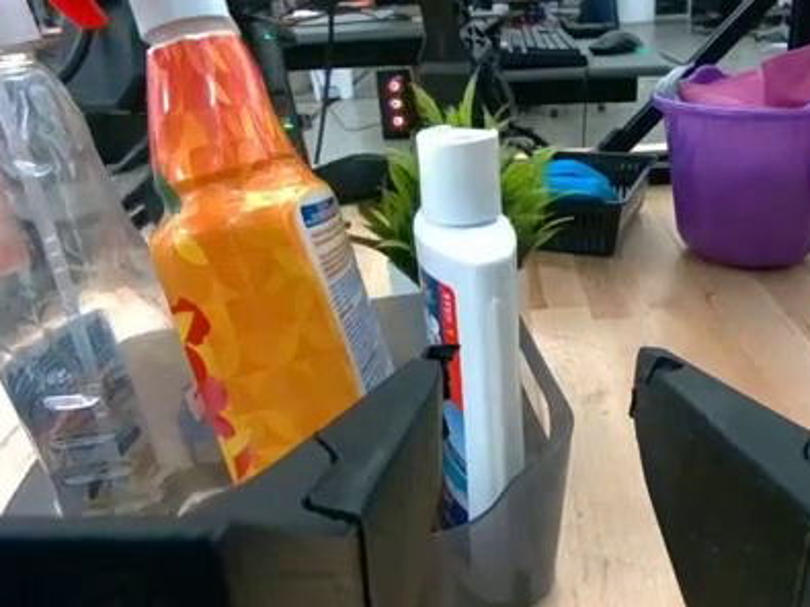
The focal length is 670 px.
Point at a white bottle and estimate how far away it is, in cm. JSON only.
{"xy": [464, 230], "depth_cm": 21.2}
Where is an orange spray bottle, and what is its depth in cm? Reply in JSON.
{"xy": [259, 275], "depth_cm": 21.5}
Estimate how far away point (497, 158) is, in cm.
21.6
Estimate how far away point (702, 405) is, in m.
0.083
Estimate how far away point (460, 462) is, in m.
0.237
